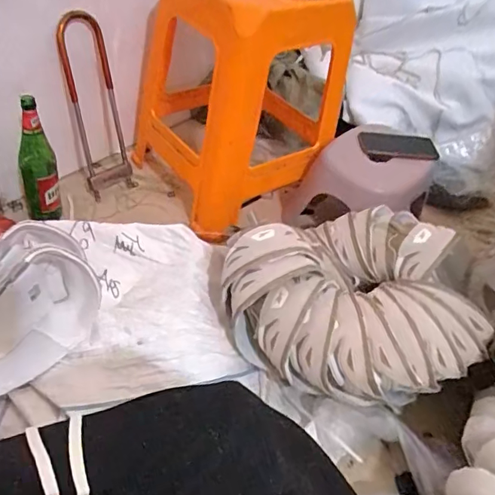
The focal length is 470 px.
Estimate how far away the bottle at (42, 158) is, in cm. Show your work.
Endpoints: (27, 94), (45, 220)
Physical span ≈ 24.4 cm
Span in pixels = √((45 - 27)² + (220 - 94)²) = 127 px
Distance = focal length × physical span / span in pixels = 470 × 24.4 / 127 = 90.3 cm
